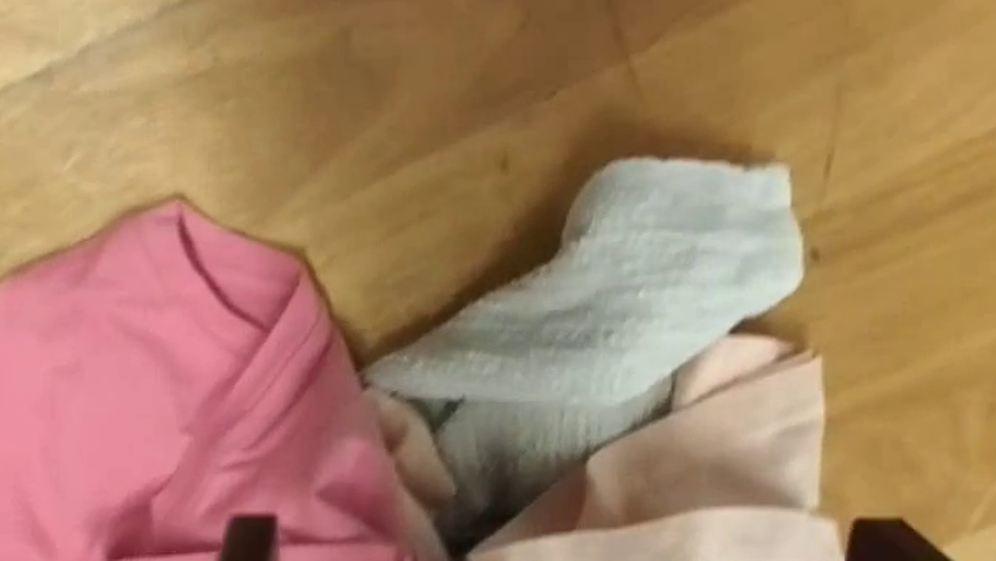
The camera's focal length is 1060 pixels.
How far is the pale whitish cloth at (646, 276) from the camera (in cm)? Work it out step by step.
Actual size: about 14.5 cm
Opposite edges: (441, 453), (776, 166)
Apparent size = sqrt((776 - 441)^2 + (453 - 166)^2) = 441 px
Distance from the camera = focal length * actual size / apparent size = 1060 * 14.5 / 441 = 34.9 cm
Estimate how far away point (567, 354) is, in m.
0.32
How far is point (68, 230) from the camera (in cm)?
34.7
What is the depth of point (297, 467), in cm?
32.3
